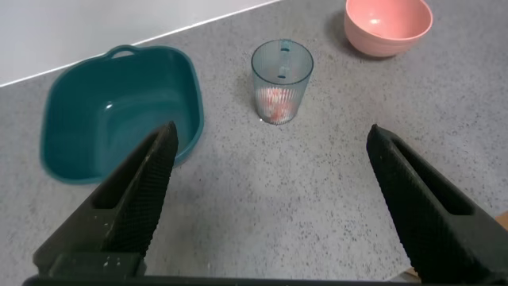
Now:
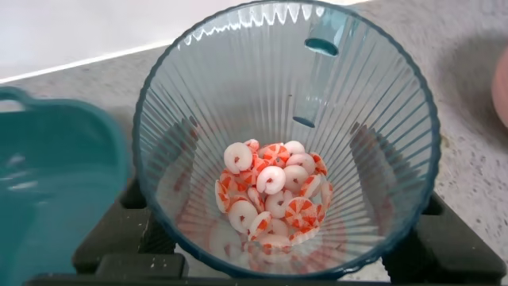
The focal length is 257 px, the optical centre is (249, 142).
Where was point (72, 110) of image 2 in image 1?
[155, 50]
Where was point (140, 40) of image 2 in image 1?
[166, 26]
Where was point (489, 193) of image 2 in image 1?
[350, 75]
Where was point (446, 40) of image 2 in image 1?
[330, 14]
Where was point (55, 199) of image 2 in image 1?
[139, 105]
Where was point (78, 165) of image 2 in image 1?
[149, 88]
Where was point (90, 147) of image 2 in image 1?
[158, 74]
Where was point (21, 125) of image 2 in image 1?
[126, 62]
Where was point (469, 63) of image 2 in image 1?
[341, 23]
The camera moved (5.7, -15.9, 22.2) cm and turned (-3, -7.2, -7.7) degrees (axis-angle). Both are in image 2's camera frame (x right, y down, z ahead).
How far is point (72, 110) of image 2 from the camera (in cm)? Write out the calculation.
Same point in image 1: (155, 50)
Lens distortion: small
With the camera's turn undone = (155, 50) rotated by (3, 7.2, 7.7) degrees = (202, 28)
Disparity in x = 202 - 72 = 130 px
Pixels from centre = 202 - 249 = -47 px
Depth = (focal length * move right - pixels from centre * move ahead) / disparity = (257 * 5.7 - (-47) * 22.2) / 130 = (1464.9 - (-1043.4)) / 130 = 2508.3 / 130 = 19.3 cm
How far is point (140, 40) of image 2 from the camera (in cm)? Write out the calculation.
Same point in image 1: (166, 26)
Lens distortion: small
With the camera's turn undone = (166, 26) rotated by (3, 7.2, 7.7) degrees = (216, 5)
Disparity in x = 216 - 140 = 76 px
Pixels from centre = 216 - 249 = -33 px
Depth = (focal length * move right - pixels from centre * move ahead) / disparity = (257 * 5.7 - (-33) * 22.2) / 76 = (1464.9 - (-732.6)) / 76 = 2197.5 / 76 = 28.9 cm
